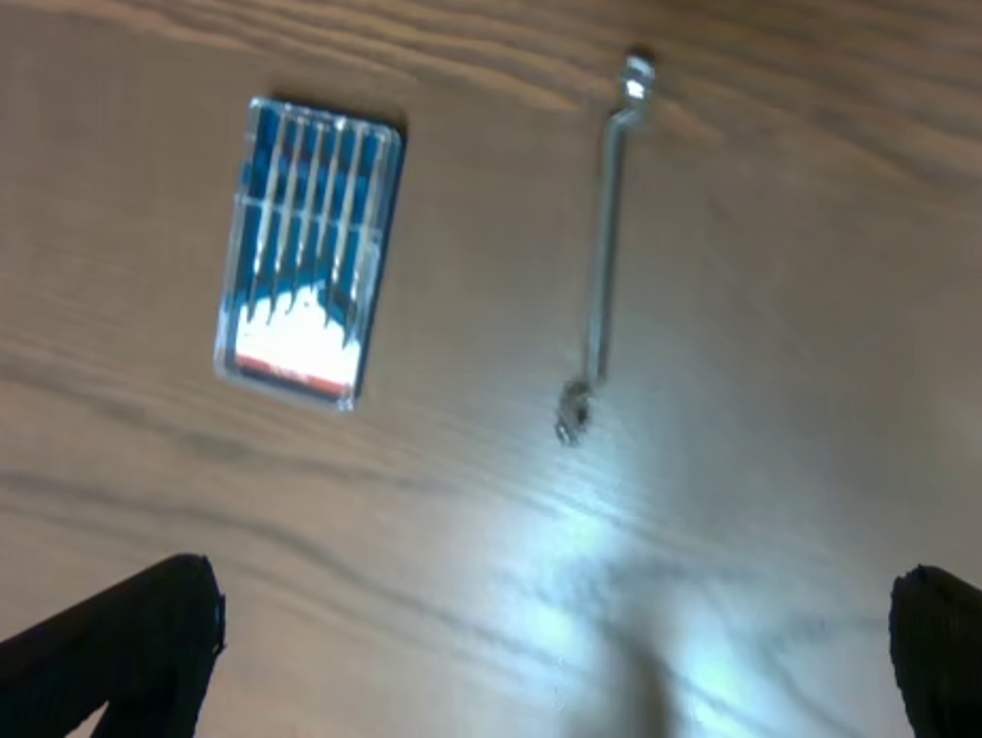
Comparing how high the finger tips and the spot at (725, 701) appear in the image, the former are higher.
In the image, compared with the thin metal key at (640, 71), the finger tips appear lower.
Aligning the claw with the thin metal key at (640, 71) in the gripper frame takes 35mm to the right and 52mm up.
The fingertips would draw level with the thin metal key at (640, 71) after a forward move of 241mm.
